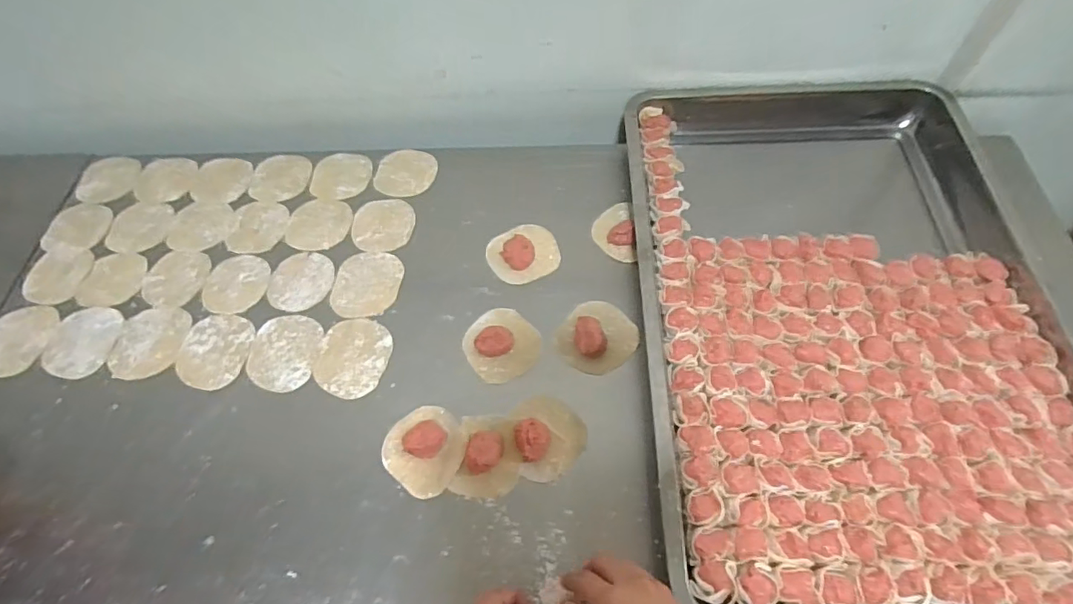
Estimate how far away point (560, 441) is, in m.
0.488
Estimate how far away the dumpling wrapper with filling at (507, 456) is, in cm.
50.4
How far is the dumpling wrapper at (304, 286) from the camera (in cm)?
62.7
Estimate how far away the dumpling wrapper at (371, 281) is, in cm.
62.0
